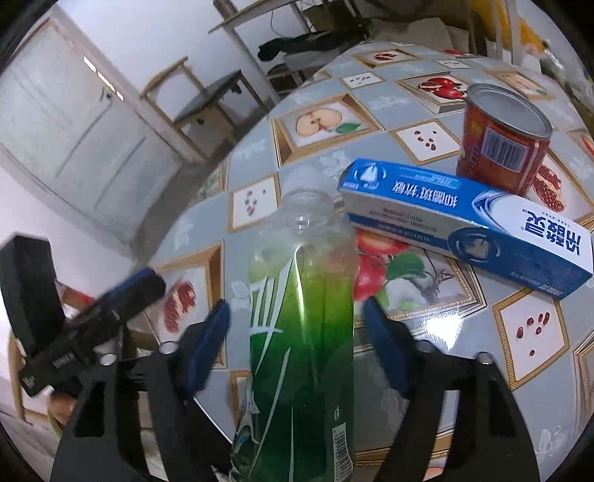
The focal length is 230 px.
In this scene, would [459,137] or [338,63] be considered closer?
[459,137]

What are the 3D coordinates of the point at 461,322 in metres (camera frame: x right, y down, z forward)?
(0.112, 0.051, 0.116)

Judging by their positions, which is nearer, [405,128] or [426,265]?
[426,265]

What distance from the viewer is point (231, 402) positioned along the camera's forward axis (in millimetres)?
154

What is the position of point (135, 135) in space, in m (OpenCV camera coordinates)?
(-1.125, -0.780, 1.193)

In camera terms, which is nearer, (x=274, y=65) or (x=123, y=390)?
(x=123, y=390)

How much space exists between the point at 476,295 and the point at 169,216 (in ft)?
5.169

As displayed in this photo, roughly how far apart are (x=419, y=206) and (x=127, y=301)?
7.21 inches

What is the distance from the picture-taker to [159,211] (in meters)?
1.455

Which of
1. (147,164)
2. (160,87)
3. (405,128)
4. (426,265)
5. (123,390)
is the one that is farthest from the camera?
(147,164)

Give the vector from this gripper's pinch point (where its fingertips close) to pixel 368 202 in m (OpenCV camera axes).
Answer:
(0.049, -0.065, 0.017)

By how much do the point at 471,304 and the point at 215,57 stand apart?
171.0 centimetres

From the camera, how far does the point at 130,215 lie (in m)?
1.394

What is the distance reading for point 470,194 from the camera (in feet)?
0.348

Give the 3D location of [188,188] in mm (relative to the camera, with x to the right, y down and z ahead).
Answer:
(-716, -385, 1397)

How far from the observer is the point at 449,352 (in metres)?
0.111

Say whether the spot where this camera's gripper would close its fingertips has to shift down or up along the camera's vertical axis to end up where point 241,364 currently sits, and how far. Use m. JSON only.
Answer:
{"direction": "down", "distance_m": 0.063}

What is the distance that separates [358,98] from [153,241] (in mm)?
1484

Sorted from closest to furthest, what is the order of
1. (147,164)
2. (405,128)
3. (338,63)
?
(405,128) → (338,63) → (147,164)

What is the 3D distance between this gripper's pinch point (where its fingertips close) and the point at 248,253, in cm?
10.5

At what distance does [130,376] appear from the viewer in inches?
2.51

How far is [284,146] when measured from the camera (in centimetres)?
28.1

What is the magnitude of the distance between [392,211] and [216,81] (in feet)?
4.872

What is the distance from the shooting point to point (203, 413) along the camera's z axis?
156 millimetres

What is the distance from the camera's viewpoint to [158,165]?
4.663 feet

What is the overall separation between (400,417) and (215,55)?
5.766 ft

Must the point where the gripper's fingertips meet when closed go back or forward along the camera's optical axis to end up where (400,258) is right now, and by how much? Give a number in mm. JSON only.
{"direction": "forward", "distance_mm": 28}
